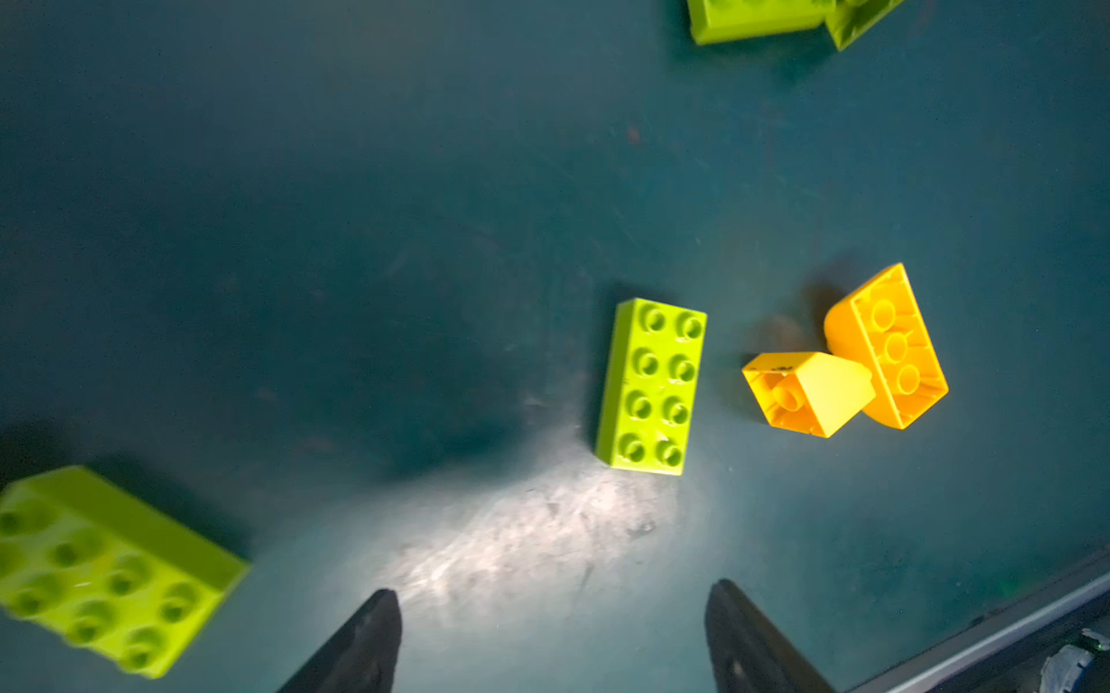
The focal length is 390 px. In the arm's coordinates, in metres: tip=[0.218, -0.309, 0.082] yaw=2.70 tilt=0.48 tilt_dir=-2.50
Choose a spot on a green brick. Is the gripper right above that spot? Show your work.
Green brick: at (657, 330)
Going straight down, the gripper lands at: (510, 482)
Gap right in the image ≈ 0.055 m
Gap up in the image ≈ 0.059 m
Image right, in the arm's axes = (cos(yaw), sin(yaw)) = (cos(2.70), sin(2.70)) = (-0.904, 0.427)
Image up, in the arm's axes = (-sin(yaw), cos(yaw)) = (-0.427, -0.904)
Move = gap right × image right + gap up × image up = 0.055 × (-0.904, 0.427) + 0.059 × (-0.427, -0.904) = (-0.075, -0.030) m
New position = tip + move = (0.218, -0.309) + (-0.075, -0.030) = (0.143, -0.339) m
Length of the move = √((-0.075)² + (-0.030)²) = 0.081 m
Lined up (within 0.02 m)? 0.081 ≥ 0.02, so no
